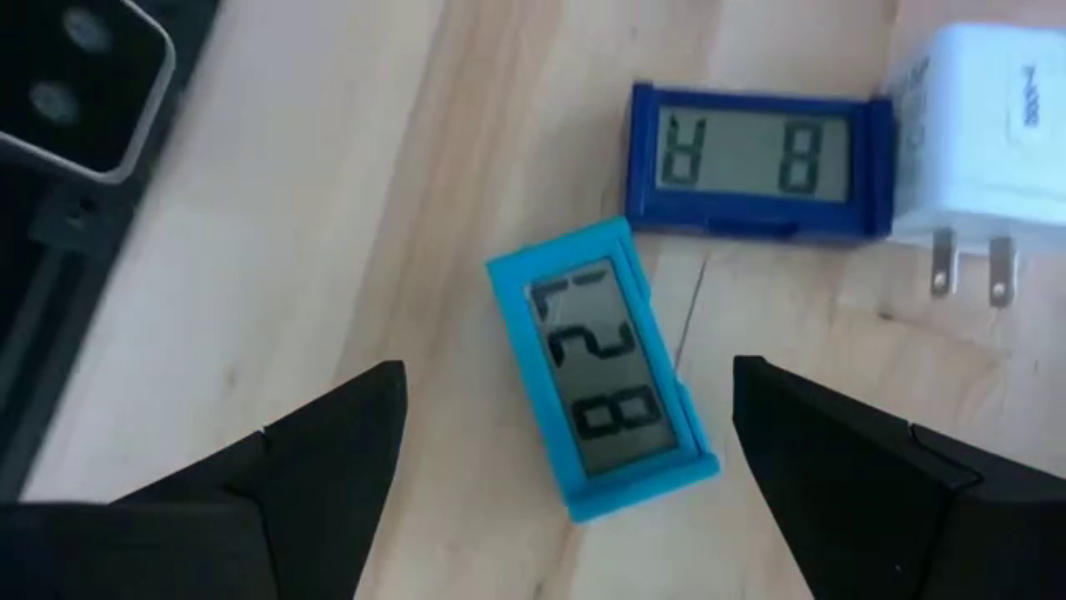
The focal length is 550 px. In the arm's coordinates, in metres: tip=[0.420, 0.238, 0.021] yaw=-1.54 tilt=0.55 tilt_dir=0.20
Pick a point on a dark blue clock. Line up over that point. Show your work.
Dark blue clock: at (763, 167)
Going straight down, the gripper lands at: (583, 388)
Gap right in the picture ≈ 0.045 m
Gap up in the picture ≈ 0.053 m
Picture right, in the arm's axes = (cos(yaw), sin(yaw)) = (cos(-1.54), sin(-1.54)) = (0.031, -1.000)
Picture up, in the arm's axes = (-sin(yaw), cos(yaw)) = (1.000, 0.031)
Move = gap right × picture right + gap up × picture up = 0.045 × (0.031, -1.000) + 0.053 × (1.000, 0.031) = (0.054, -0.043) m
Goal = tip + move = (0.420, 0.238) + (0.054, -0.043) = (0.474, 0.195) m
Length of the move = √(0.054² + (-0.043)²) = 0.069 m
Lined up before moving (within 0.02 m)? 0.069 ≥ 0.02, so no
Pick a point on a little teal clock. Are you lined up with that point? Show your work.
Little teal clock: at (627, 444)
Going straight down, the gripper lands at: (583, 388)
Gap right in the picture ≈ 0.010 m
Gap up in the picture ≈ -0.012 m
Picture right, in the arm's axes = (cos(yaw), sin(yaw)) = (cos(-1.54), sin(-1.54)) = (0.031, -1.000)
Picture up, in the arm's axes = (-sin(yaw), cos(yaw)) = (1.000, 0.031)
Move = gap right × picture right + gap up × picture up = 0.010 × (0.031, -1.000) + (-0.012) × (1.000, 0.031) = (-0.012, -0.010) m
Goal = tip + move = (0.420, 0.238) + (-0.012, -0.010) = (0.408, 0.228) m
Length of the move = √((-0.012)² + (-0.010)²) = 0.016 m
Lined up (within 0.02 m)? 0.016 < 0.02, so yes
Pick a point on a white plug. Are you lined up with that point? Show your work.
White plug: at (978, 90)
Going straight down, the gripper lands at: (583, 388)
Gap right in the picture ≈ 0.086 m
Gap up in the picture ≈ 0.062 m
Picture right, in the arm's axes = (cos(yaw), sin(yaw)) = (cos(-1.54), sin(-1.54)) = (0.031, -1.000)
Picture up, in the arm's axes = (-sin(yaw), cos(yaw)) = (1.000, 0.031)
Move = gap right × picture right + gap up × picture up = 0.086 × (0.031, -1.000) + 0.062 × (1.000, 0.031) = (0.065, -0.084) m
Goal = tip + move = (0.420, 0.238) + (0.065, -0.084) = (0.485, 0.154) m
Length of the move = √(0.065² + (-0.084)²) = 0.106 m
Lined up (within 0.02 m)? 0.106 ≥ 0.02, so no
